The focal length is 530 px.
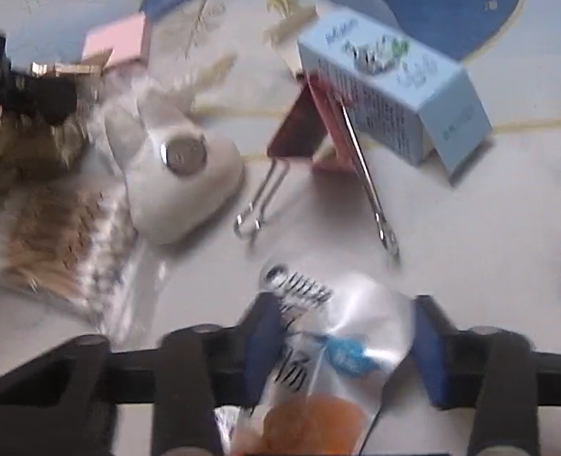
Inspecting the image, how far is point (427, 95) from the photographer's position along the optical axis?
0.188m

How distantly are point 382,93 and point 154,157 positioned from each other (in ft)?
0.301

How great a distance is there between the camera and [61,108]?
231 mm

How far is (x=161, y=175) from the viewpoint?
203 mm

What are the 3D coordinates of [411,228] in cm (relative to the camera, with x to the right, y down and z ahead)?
(5.0, 0.0, 20.1)

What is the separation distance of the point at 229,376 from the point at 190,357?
0.012 m

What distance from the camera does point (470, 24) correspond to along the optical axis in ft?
0.813

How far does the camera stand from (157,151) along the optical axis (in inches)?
8.08

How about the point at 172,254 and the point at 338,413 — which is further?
the point at 172,254

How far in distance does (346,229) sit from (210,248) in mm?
56

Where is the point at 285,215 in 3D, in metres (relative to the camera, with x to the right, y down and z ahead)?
(0.002, -0.005, 0.218)

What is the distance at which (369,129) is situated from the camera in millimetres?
224

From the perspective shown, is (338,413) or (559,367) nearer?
(559,367)

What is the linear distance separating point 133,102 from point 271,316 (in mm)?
143

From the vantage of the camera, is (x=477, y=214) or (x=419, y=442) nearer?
(x=419, y=442)

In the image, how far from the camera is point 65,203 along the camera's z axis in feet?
0.730

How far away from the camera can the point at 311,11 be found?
282 millimetres
